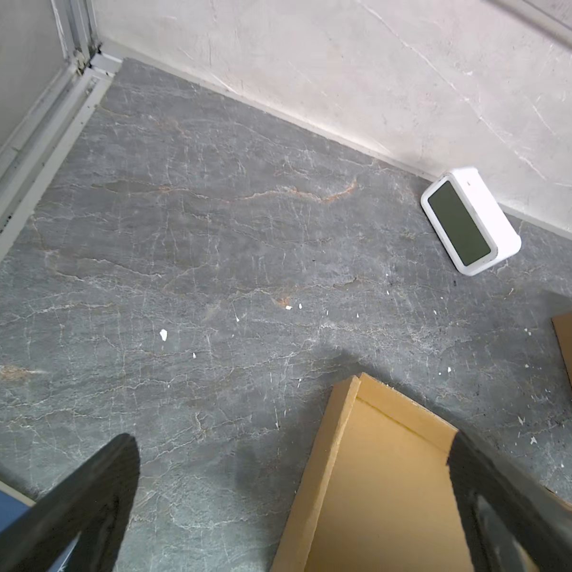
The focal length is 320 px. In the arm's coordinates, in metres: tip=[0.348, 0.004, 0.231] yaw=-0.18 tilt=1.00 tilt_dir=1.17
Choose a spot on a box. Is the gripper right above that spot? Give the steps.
Box: at (372, 486)
Where the gripper would land: (213, 458)
Offset right in the image ≈ 0.155 m
Offset up in the image ≈ -0.025 m
Image right, in the arm's axes = (cos(yaw), sin(yaw)) = (cos(-0.18), sin(-0.18)) = (0.984, -0.179)
Image up, in the arm's axes = (-sin(yaw), cos(yaw)) = (0.179, 0.984)
Move = offset right × image right + offset up × image up = 0.155 × (0.984, -0.179) + (-0.025) × (0.179, 0.984) = (0.148, -0.052) m
New position = tip + move = (0.348, 0.004) + (0.148, -0.052) = (0.496, -0.048) m
Length of the move = √(0.148² + (-0.052)²) = 0.157 m
Lined up (within 0.02 m)? 0.157 ≥ 0.02, so no
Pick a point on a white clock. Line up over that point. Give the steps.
White clock: at (470, 219)
Where the gripper would land: (213, 458)
Offset right in the image ≈ 0.305 m
Offset up in the image ≈ 0.259 m
Image right, in the arm's axes = (cos(yaw), sin(yaw)) = (cos(-0.18), sin(-0.18)) = (0.984, -0.179)
Image up, in the arm's axes = (-sin(yaw), cos(yaw)) = (0.179, 0.984)
Move = offset right × image right + offset up × image up = 0.305 × (0.984, -0.179) + 0.259 × (0.179, 0.984) = (0.346, 0.200) m
New position = tip + move = (0.348, 0.004) + (0.346, 0.200) = (0.694, 0.204) m
Length of the move = √(0.346² + 0.200²) = 0.400 m
Lined up already (within 0.02 m)? 0.400 ≥ 0.02, so no
